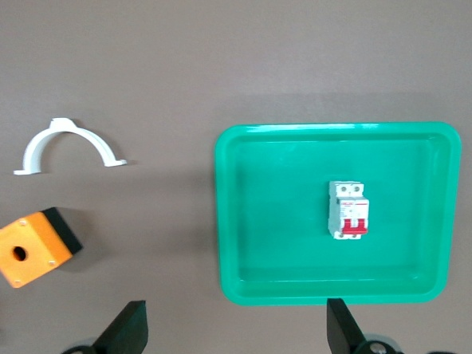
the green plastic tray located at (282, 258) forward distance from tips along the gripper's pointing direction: 0.301 m
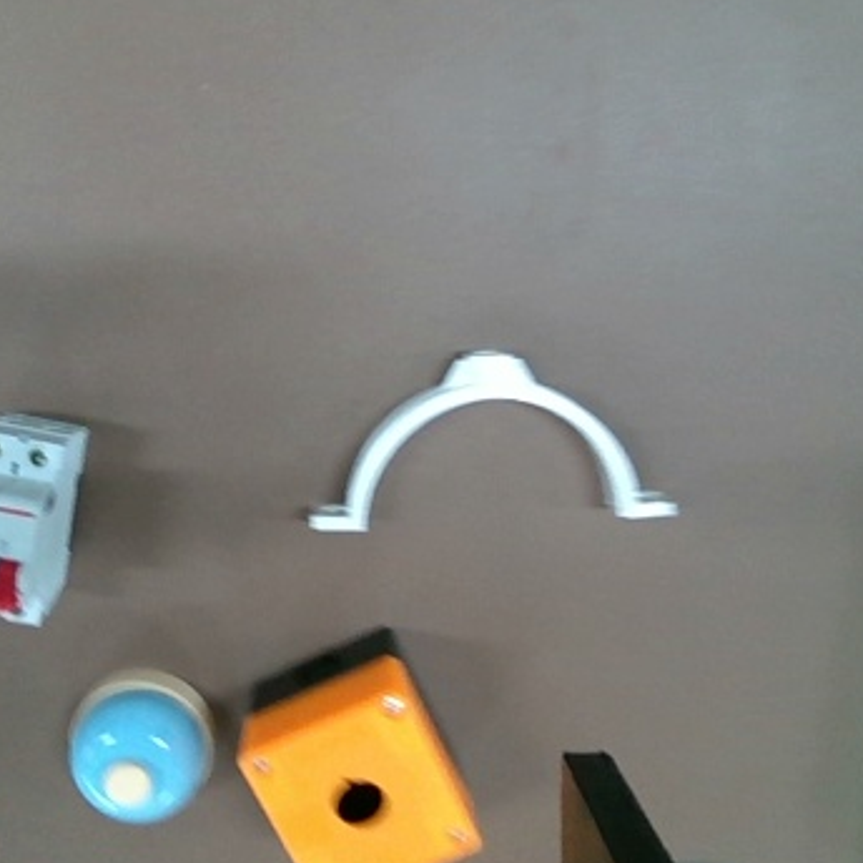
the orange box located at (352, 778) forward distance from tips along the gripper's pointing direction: 0.212 m
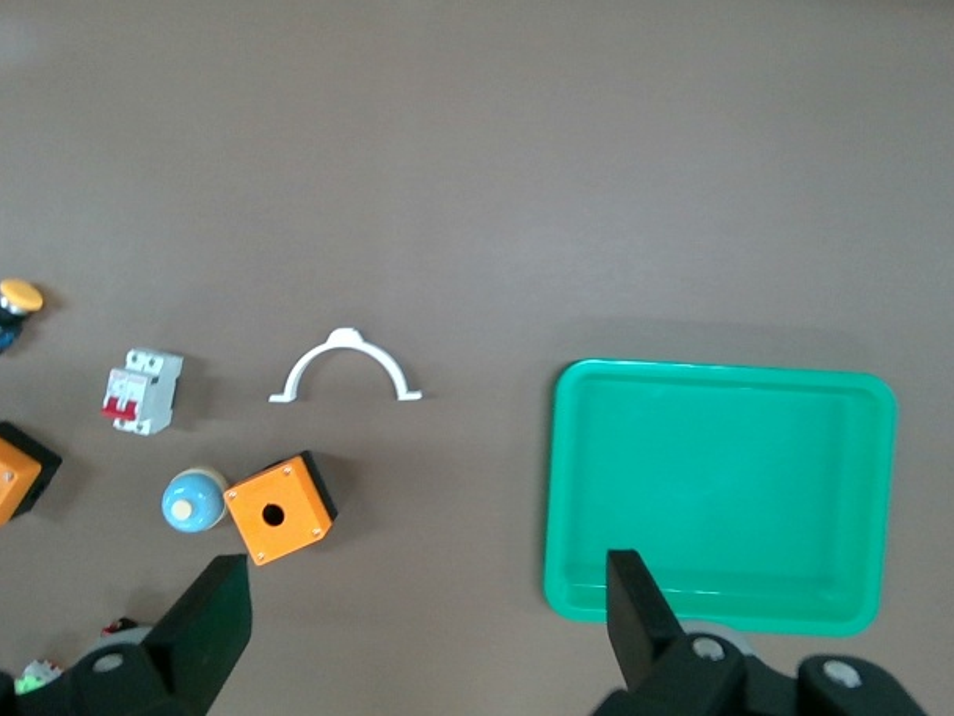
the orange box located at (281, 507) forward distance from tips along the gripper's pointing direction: 0.390 m
